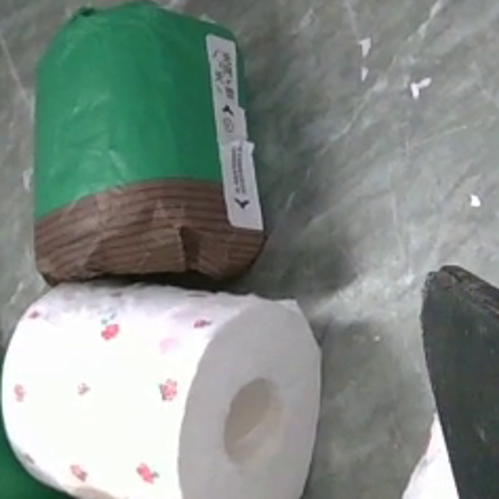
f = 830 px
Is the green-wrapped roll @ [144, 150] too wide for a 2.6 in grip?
Yep.
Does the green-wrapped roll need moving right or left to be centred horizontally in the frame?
right
